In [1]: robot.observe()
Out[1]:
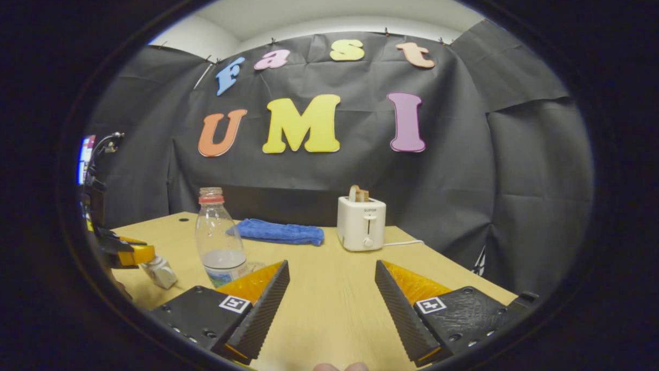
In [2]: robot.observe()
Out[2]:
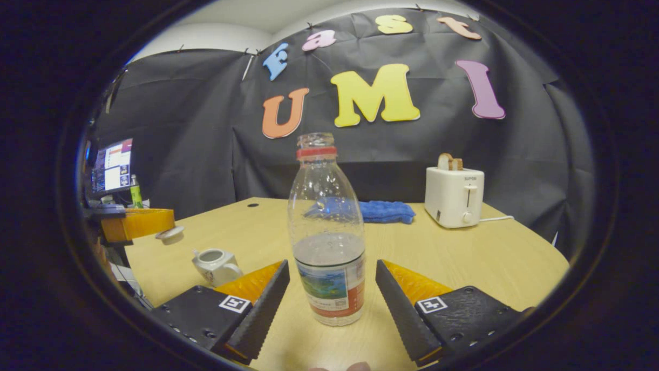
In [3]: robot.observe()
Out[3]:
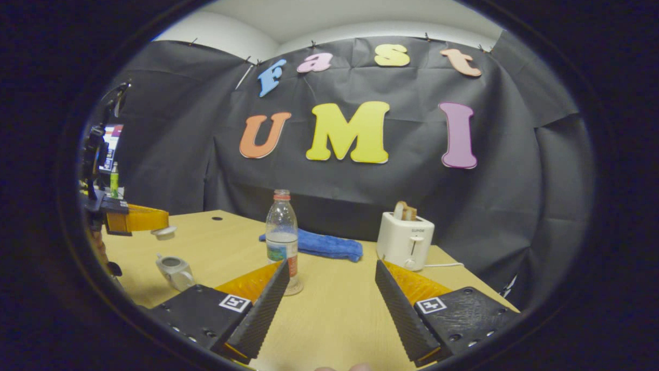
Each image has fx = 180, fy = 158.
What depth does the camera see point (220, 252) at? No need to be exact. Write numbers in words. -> sixteen inches
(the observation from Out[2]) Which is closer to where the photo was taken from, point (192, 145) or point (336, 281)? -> point (336, 281)
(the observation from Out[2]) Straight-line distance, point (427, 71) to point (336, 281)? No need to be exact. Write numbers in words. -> thirty-three inches
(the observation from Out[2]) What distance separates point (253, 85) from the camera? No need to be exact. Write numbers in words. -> thirty-nine inches
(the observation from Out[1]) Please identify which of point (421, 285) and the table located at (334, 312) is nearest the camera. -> point (421, 285)
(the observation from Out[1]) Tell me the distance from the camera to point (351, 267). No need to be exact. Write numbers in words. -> sixteen inches
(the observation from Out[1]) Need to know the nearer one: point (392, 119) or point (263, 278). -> point (263, 278)
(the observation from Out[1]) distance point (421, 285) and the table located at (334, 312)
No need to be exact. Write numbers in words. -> nine inches
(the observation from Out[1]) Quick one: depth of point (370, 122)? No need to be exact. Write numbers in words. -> twenty-seven inches
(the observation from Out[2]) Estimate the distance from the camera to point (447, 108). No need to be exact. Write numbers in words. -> nineteen inches
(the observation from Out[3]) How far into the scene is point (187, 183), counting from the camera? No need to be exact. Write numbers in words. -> thirty-five inches
